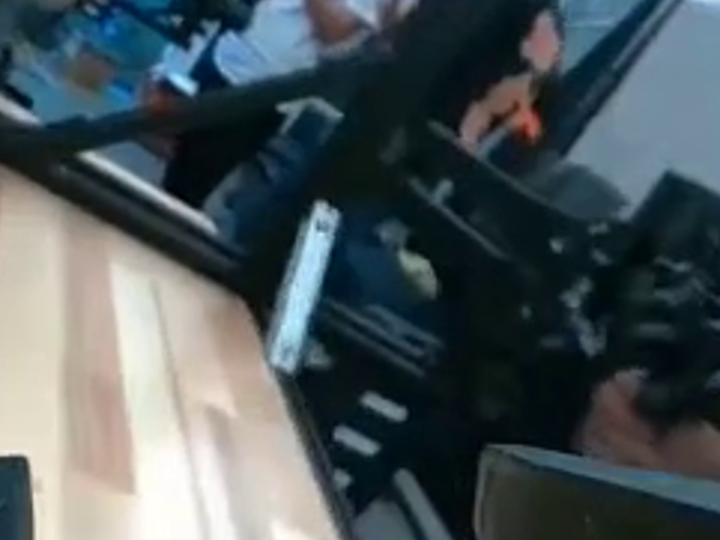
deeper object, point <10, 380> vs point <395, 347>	point <395, 347>
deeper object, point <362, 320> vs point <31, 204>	point <362, 320>
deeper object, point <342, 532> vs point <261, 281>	point <261, 281>
